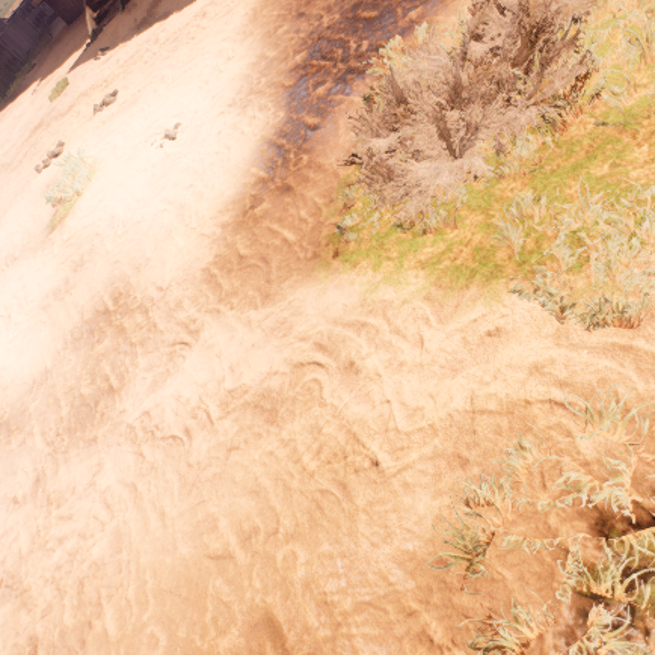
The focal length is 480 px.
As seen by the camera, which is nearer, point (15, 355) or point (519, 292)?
point (519, 292)

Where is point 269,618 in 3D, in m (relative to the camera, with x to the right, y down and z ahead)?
(-0.28, 1.44, 2.28)

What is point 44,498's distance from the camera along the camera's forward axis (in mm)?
3957

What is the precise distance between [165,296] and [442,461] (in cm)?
306

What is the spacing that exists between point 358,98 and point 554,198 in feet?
7.25

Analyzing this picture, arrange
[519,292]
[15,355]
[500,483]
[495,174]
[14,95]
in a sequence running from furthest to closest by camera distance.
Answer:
[14,95]
[15,355]
[495,174]
[519,292]
[500,483]

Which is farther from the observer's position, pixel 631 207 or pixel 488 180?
pixel 488 180

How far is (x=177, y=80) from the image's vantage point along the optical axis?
293 inches

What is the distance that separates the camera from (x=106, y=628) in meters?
2.82

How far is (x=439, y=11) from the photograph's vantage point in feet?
13.8

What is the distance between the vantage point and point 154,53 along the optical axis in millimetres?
8855

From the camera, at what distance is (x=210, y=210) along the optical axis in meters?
4.65

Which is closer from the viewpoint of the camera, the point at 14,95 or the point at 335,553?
the point at 335,553

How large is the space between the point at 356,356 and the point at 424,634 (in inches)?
56.9

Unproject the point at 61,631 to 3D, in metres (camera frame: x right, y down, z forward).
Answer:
(-1.70, 1.96, 3.05)

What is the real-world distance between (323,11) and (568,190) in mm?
4306

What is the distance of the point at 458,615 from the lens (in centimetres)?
182

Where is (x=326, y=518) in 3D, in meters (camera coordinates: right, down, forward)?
(0.00, 0.98, 2.39)

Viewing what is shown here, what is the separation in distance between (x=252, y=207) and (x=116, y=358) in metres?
1.79

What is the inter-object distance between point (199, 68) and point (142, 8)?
5.85 meters

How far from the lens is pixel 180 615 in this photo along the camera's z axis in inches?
102

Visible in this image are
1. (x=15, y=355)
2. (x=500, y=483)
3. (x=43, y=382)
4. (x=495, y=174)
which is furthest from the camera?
(x=15, y=355)

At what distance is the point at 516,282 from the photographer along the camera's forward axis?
2.45 metres
